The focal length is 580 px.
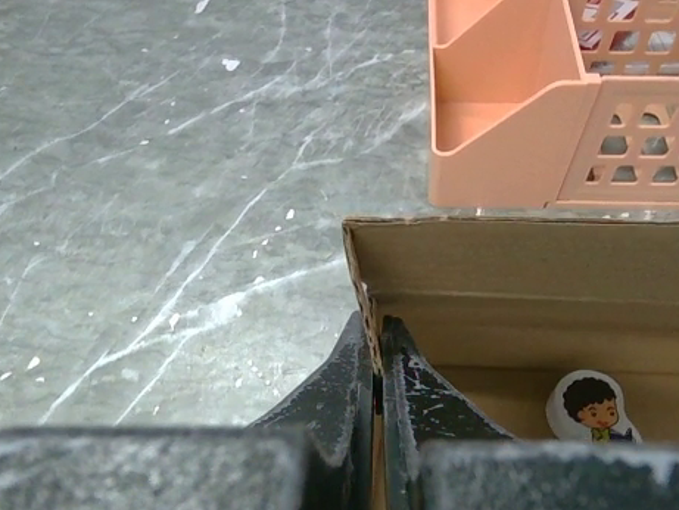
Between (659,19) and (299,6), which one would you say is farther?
(299,6)

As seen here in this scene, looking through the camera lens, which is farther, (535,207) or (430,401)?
(535,207)

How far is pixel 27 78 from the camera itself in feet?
1.316

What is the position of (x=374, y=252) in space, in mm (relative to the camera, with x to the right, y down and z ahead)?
(9, 0, 148)

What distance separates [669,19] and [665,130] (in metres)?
0.084

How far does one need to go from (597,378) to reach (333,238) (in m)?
0.150

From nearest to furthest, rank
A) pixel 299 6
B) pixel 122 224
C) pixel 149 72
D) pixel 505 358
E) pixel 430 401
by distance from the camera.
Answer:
pixel 430 401 < pixel 505 358 < pixel 122 224 < pixel 149 72 < pixel 299 6

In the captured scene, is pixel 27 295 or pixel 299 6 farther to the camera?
pixel 299 6

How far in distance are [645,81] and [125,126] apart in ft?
0.967

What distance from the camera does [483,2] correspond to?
374mm

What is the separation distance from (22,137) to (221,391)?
0.219 m

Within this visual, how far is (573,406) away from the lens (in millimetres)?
226

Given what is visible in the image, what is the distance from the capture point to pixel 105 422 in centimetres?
26.7

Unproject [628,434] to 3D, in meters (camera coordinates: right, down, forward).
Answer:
(0.115, 0.071, 0.218)

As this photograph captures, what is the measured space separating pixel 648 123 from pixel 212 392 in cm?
23.7

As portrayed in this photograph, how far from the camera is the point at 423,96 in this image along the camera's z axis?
14.40 inches

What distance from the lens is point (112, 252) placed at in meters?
0.317

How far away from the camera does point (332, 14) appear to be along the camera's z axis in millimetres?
419

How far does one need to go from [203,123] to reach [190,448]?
353 mm

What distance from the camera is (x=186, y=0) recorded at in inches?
17.27

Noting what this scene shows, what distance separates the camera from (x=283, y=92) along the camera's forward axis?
0.377 metres

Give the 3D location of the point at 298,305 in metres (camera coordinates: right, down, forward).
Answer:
(-0.020, 0.025, 0.291)

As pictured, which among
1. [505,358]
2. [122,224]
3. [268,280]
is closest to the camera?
[505,358]
